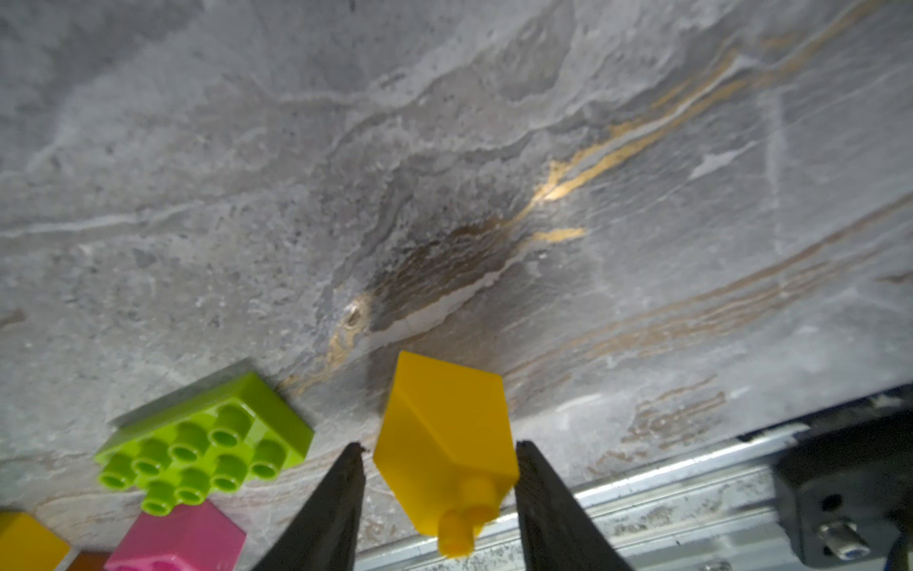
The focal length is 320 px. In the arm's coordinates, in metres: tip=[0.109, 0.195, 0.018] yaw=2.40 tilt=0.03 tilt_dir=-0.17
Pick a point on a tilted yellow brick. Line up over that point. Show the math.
Tilted yellow brick: pixel (445, 435)
Spot straight below the gripper: (444, 462)
Error right in the picture: about 0.000 m
Error up in the picture: about 0.023 m
Picture right, in the arm's axes = (cos(yaw), sin(yaw)) = (cos(2.40), sin(2.40)) = (-0.737, 0.675)
Picture up, in the arm's axes = (-sin(yaw), cos(yaw)) = (-0.675, -0.737)
Move = error right * picture right + error up * picture up = 0.000 * (-0.737, 0.675) + 0.023 * (-0.675, -0.737) = (-0.016, -0.017) m
Target = tip + move = (0.109, 0.195) + (-0.016, -0.017) = (0.093, 0.178) m
Distance to move = sqrt((-0.016)^2 + (-0.017)^2) = 0.023 m
Lined up already (within 0.02 m)? 0.023 >= 0.02, so no
